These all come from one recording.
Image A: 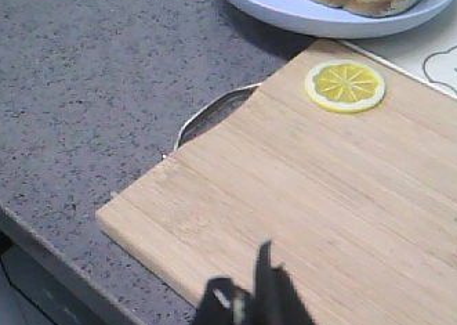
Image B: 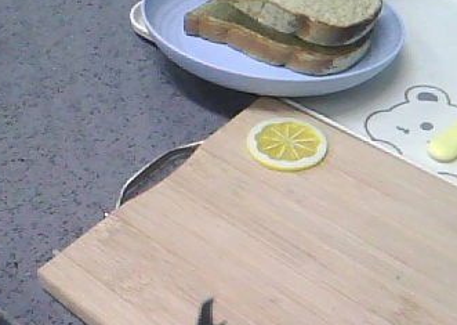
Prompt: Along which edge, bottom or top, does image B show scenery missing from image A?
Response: top

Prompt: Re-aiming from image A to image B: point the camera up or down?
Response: up

